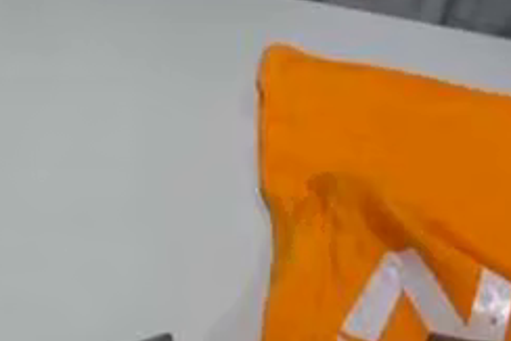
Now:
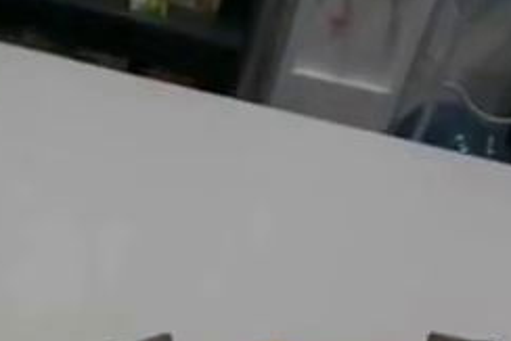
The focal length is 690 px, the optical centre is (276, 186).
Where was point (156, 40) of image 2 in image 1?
hidden
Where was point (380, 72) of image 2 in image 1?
hidden
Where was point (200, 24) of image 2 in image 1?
out of view
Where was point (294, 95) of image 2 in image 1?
hidden
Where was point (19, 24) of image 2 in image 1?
hidden
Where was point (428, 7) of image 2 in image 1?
out of view
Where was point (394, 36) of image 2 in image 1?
out of view
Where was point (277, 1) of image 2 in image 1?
out of view
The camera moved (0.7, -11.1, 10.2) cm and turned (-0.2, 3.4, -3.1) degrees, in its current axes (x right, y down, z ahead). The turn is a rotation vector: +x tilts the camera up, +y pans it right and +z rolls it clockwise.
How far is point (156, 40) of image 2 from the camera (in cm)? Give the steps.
In image 1: hidden, so can't triangulate
Depth by eye ≈ 181.6 cm
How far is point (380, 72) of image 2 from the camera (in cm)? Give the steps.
In image 1: hidden, so can't triangulate
Depth by eye ≈ 159.6 cm
